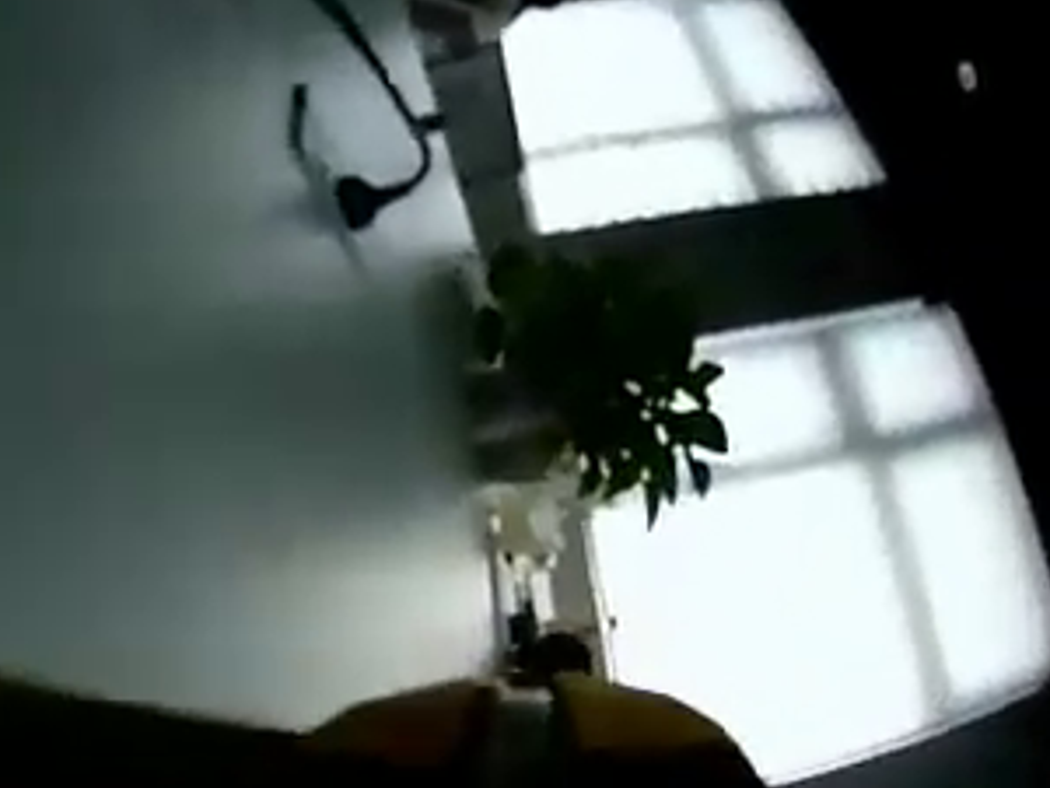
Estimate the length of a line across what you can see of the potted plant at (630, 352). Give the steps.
Actual span: about 27.9 cm
Edges: (537, 415), (691, 312)
Span in pixels = sqrt((691 - 537)^2 + (415 - 312)^2) = 185 px
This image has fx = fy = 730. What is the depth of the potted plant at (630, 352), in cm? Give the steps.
Depth = focal length * actual span / span in pixels = 730 * 27.9 / 185 = 110.1 cm
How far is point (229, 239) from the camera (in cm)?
25.3
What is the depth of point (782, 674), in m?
2.401
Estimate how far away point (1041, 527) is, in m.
2.437
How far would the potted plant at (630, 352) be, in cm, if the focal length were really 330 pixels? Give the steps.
Depth = focal length * actual span / span in pixels = 330 * 27.9 / 185 = 49.8 cm
